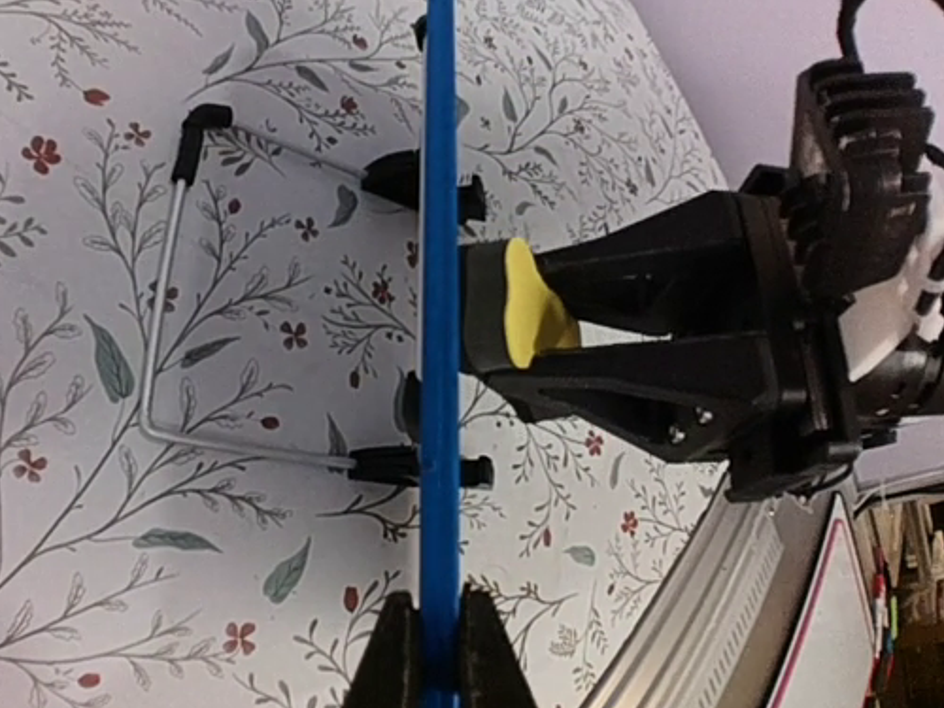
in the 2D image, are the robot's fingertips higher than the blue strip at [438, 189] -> no
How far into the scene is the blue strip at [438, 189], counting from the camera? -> 0.107 meters
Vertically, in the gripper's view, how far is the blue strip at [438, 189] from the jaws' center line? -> up: 0.056 meters
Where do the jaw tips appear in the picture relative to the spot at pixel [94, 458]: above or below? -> below
